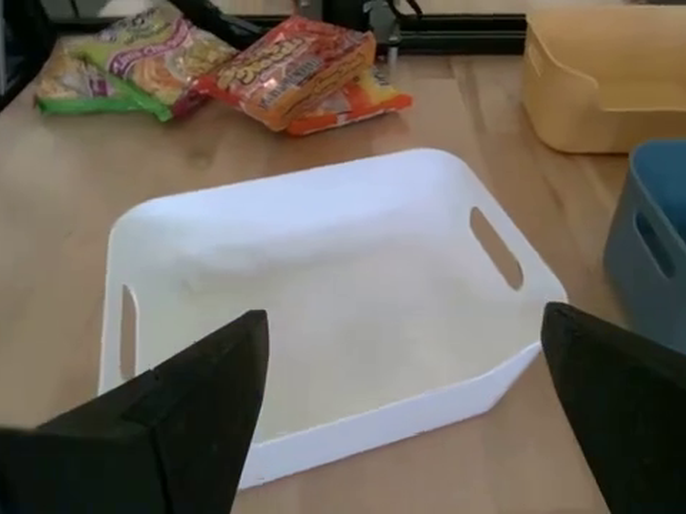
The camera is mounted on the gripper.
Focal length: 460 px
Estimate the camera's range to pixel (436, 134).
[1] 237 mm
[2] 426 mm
[2] 426 mm
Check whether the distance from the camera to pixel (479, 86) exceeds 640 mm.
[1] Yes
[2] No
[2] No
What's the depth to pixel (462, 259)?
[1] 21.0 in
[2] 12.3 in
[2] 12.3 in
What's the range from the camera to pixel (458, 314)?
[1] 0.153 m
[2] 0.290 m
[2] 0.290 m
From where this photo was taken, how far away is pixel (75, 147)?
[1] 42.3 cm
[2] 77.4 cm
[1] 42.3 cm
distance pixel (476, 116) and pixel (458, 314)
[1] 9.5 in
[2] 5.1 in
[1] 9.5 in
